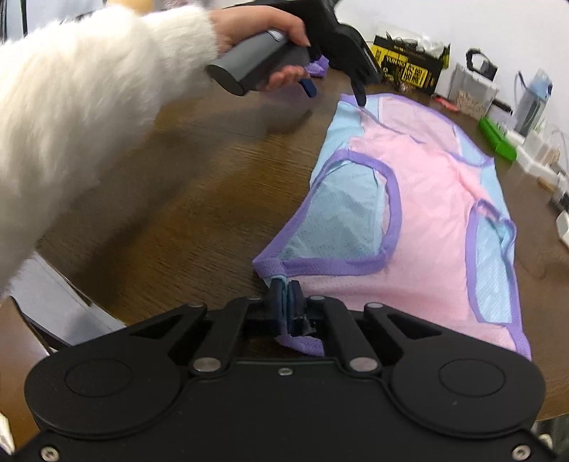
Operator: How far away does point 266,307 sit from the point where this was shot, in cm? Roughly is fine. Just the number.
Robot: 10
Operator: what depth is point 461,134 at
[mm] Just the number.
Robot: 414
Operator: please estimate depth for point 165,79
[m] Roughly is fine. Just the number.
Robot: 0.16
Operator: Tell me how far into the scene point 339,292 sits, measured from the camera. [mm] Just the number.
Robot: 172
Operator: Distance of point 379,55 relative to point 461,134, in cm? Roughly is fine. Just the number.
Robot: 31
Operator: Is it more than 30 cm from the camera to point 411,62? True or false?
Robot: True.
